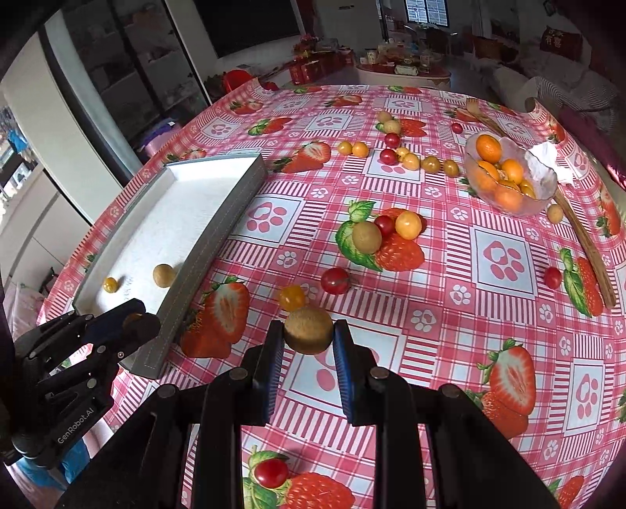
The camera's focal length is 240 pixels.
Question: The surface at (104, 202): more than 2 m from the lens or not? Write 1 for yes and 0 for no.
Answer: 0

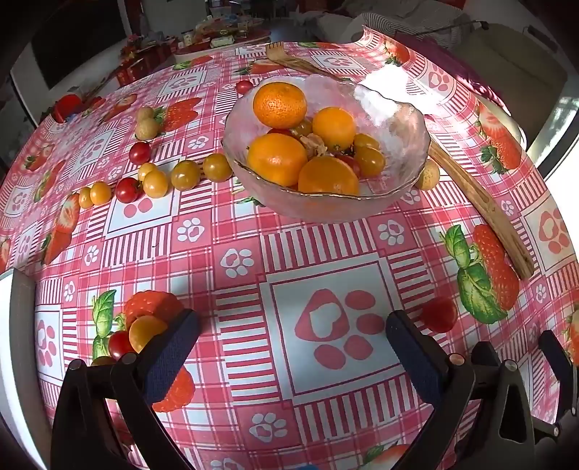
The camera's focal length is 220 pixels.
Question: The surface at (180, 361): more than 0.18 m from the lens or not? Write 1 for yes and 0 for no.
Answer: 0

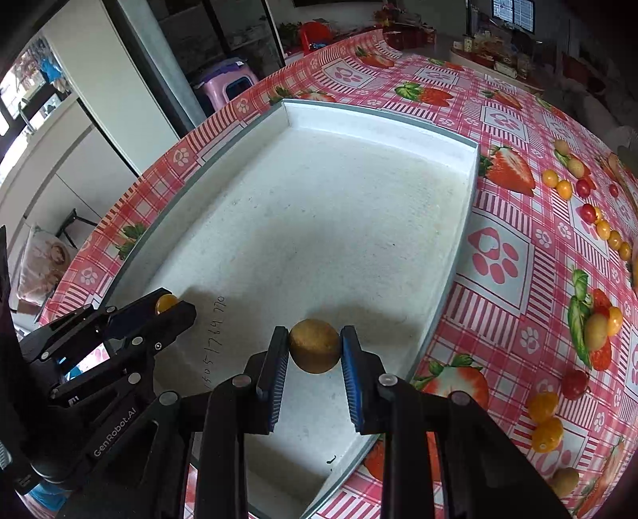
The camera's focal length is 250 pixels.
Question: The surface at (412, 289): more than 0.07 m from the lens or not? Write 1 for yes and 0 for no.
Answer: 1

